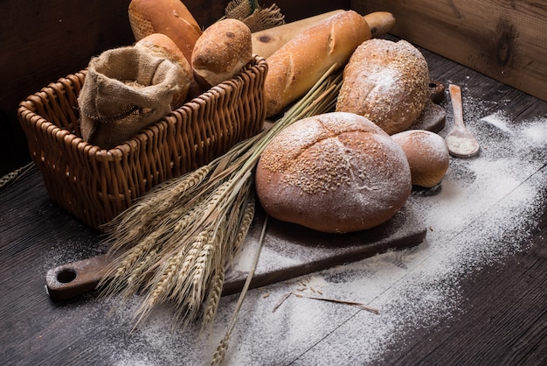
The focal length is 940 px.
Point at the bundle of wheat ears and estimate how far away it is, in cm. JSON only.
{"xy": [197, 226], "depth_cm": 125.6}
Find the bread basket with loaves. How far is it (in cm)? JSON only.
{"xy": [141, 152], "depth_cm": 127.0}
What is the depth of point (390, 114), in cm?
145.8
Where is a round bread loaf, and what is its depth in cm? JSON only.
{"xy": [334, 173], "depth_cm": 128.8}
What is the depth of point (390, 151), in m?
1.321
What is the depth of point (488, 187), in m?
1.440
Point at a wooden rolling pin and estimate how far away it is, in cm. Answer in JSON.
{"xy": [296, 27], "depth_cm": 168.8}
